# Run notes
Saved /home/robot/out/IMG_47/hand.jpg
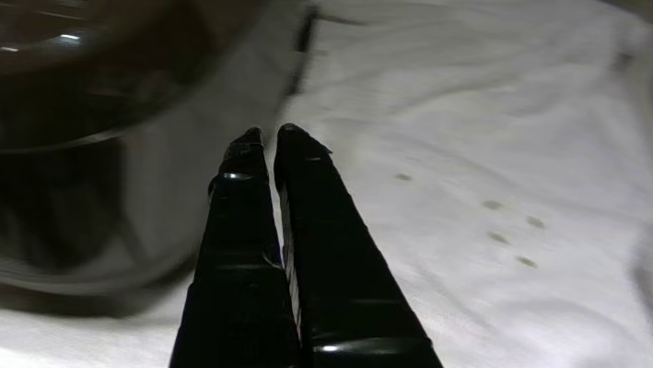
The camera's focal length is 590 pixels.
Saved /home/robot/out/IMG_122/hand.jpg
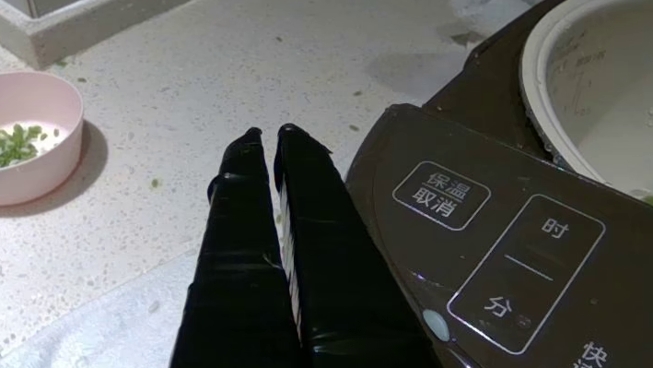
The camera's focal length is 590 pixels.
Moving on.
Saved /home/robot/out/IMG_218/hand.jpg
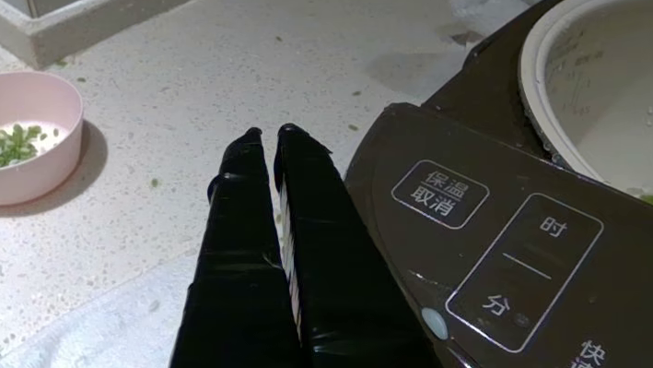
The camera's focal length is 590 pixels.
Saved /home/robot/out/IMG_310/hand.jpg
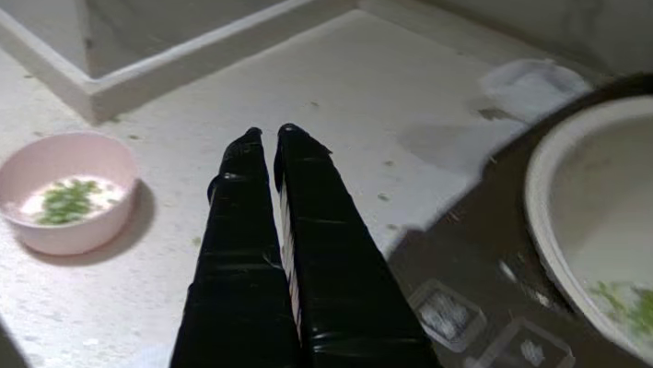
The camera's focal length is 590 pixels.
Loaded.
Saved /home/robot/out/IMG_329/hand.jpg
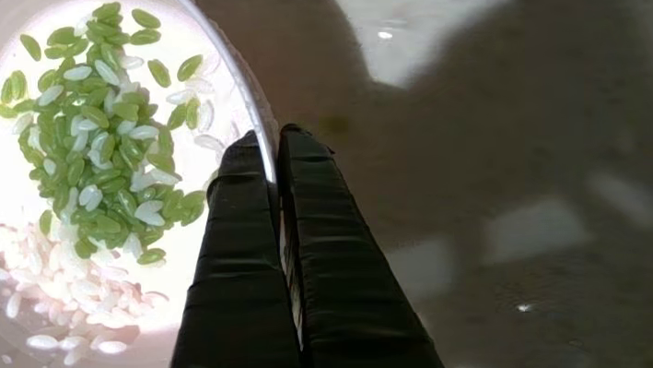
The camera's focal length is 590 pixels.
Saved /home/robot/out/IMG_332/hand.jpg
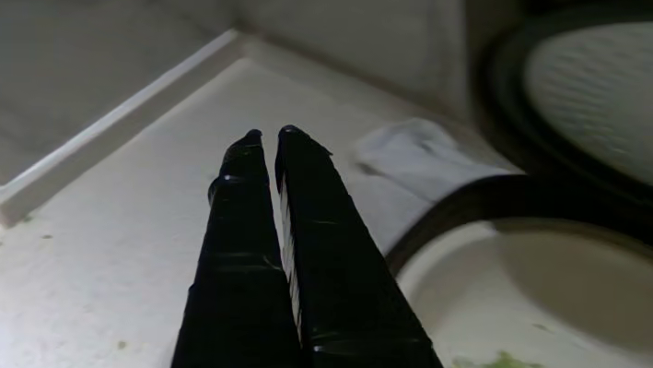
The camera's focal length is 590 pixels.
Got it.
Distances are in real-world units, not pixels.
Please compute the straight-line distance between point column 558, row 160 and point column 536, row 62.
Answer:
~12.0 centimetres
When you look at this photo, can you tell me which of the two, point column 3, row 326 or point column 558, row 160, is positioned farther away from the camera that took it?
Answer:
Point column 3, row 326
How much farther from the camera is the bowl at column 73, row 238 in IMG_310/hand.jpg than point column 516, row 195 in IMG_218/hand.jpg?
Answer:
26.3 centimetres
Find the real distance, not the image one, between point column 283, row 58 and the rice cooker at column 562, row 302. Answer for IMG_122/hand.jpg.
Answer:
~44.8 centimetres
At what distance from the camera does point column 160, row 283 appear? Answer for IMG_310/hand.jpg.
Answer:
~44.6 centimetres
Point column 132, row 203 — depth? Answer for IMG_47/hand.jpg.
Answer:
~25.4 centimetres
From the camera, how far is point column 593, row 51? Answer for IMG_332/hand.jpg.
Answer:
~28.0 centimetres
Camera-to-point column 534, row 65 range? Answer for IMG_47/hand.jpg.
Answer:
~51.4 centimetres
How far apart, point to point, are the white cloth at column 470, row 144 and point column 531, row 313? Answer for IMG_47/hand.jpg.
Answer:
~14.3 centimetres
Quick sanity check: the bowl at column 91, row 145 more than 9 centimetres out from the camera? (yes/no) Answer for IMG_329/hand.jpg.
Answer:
Yes
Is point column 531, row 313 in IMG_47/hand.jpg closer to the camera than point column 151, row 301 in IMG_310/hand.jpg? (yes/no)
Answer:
Yes
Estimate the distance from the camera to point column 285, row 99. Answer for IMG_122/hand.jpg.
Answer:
~51.5 centimetres
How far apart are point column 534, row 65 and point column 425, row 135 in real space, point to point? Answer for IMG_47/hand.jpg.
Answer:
~12.8 centimetres
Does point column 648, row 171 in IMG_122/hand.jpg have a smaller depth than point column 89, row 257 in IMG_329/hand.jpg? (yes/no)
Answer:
No
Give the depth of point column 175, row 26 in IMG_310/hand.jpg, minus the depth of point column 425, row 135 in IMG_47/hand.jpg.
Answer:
15.9 centimetres
